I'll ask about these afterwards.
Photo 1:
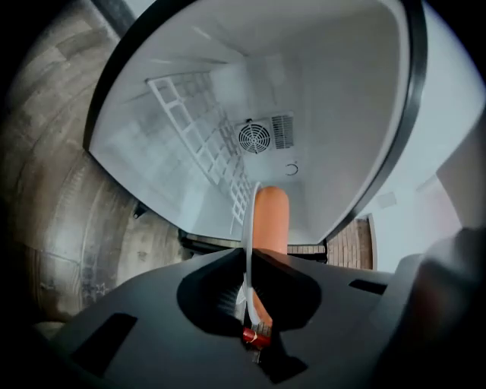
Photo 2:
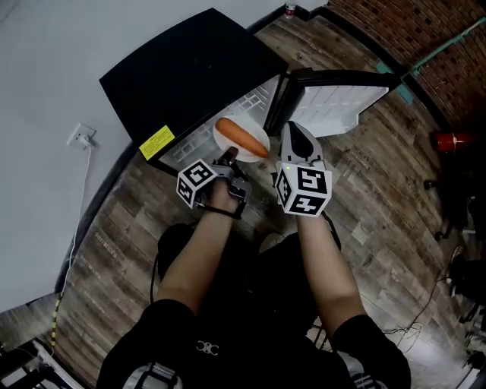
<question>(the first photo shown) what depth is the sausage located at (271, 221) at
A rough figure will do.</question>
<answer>5 inches</answer>
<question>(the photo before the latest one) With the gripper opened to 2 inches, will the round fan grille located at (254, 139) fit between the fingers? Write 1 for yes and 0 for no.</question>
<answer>0</answer>
